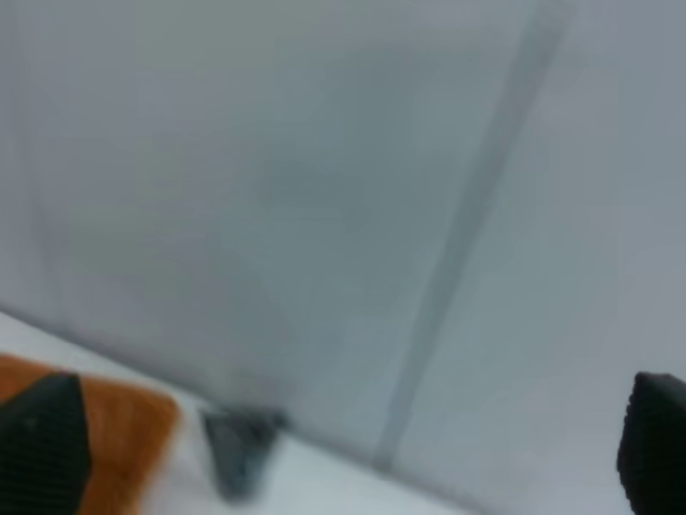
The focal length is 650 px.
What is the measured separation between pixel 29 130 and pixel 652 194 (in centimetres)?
50.0

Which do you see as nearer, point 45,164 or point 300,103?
point 300,103

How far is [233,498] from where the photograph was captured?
0.630m

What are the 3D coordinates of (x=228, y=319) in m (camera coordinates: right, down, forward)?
(-0.113, 0.059, 0.631)

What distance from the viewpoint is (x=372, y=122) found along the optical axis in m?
0.453

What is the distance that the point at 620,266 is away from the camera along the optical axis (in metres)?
0.454

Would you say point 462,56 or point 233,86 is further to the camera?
point 233,86

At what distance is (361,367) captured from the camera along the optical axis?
0.608 m

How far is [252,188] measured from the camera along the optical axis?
0.526 metres

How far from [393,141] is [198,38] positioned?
15.5cm

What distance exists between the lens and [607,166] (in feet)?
1.362

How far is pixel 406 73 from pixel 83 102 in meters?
0.277

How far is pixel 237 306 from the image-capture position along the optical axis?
617 millimetres

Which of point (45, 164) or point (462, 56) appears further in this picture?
point (45, 164)

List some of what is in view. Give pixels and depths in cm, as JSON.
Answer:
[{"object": "basket", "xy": [128, 451], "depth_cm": 60.7}]

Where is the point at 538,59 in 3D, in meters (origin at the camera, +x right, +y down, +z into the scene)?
(0.115, -0.118, 0.391)

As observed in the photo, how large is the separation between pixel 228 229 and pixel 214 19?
0.582 feet

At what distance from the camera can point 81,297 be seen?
693 millimetres
